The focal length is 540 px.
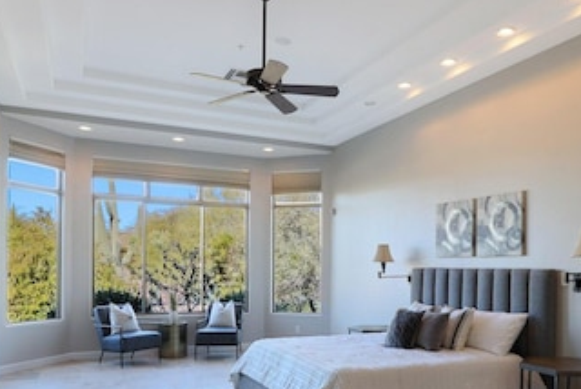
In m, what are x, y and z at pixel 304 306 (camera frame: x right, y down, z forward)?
(0.24, 1.83, 8.68)

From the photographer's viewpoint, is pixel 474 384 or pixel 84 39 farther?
pixel 84 39

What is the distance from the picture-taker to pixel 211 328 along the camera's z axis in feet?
25.3

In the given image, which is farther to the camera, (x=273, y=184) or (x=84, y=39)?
(x=273, y=184)

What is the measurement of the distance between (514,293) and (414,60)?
2.47m

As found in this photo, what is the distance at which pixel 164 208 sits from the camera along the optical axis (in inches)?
341

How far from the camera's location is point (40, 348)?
24.0ft

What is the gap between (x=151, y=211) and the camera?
28.1 ft

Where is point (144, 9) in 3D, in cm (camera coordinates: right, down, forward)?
(-117, -149, 496)

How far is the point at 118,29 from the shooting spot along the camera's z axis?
212 inches

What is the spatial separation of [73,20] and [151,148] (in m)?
3.65

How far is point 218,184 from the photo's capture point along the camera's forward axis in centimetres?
889

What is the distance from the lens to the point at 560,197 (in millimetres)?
4385

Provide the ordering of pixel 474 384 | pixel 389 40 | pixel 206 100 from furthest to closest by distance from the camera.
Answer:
pixel 206 100 > pixel 389 40 > pixel 474 384

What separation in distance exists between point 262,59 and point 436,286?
2.90 metres

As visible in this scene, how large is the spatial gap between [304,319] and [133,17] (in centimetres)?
516

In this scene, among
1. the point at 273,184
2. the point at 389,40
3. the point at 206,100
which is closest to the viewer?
the point at 389,40

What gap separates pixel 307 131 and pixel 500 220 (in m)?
3.58

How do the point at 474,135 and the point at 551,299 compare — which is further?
the point at 474,135

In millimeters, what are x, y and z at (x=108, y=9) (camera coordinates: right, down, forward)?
(-1469, -1489, 4998)

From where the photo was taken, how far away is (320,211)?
878 centimetres

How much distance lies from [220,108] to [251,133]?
792 millimetres

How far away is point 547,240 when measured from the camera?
4.45 meters
